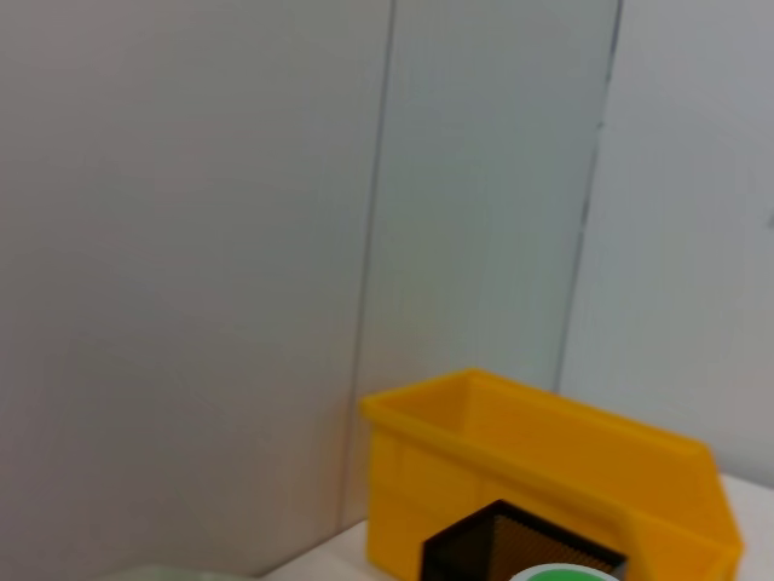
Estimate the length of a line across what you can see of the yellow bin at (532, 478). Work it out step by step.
Real size ≈ 22.3 cm
Edge pixels: (371, 475), (717, 475)
Apparent size = 717 - 371 = 346 px
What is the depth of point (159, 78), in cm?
34.7
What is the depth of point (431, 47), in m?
0.520
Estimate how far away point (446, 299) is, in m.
0.609
